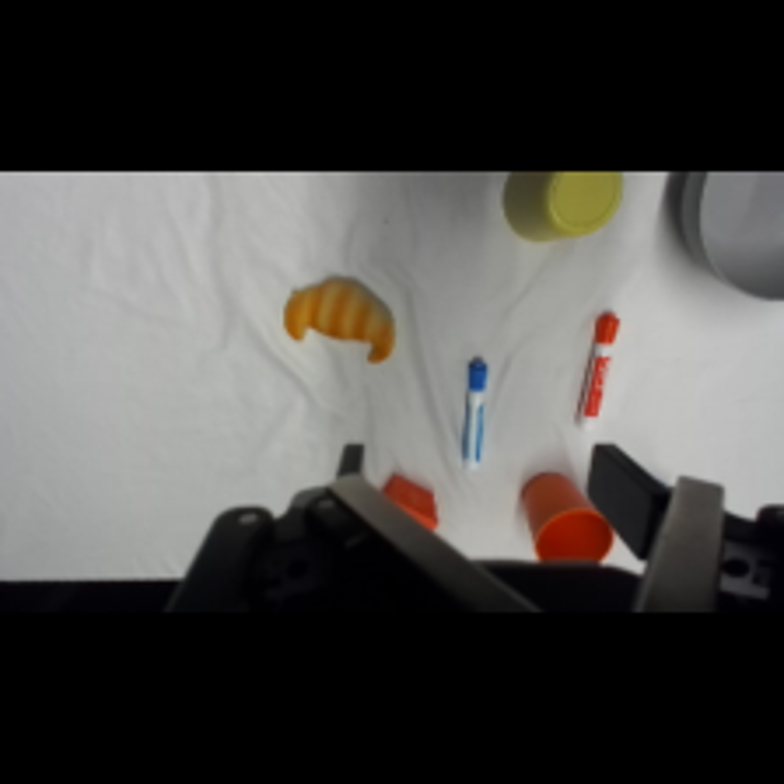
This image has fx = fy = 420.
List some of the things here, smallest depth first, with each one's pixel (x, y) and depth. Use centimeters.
1. yellow cup: [537, 204], 32.6 cm
2. gray bowl: [733, 222], 39.3 cm
3. toy croissant: [337, 309], 39.6 cm
4. red marker: [607, 327], 42.5 cm
5. blue marker: [477, 372], 44.1 cm
6. red block: [407, 495], 47.6 cm
7. orange cup: [561, 519], 48.9 cm

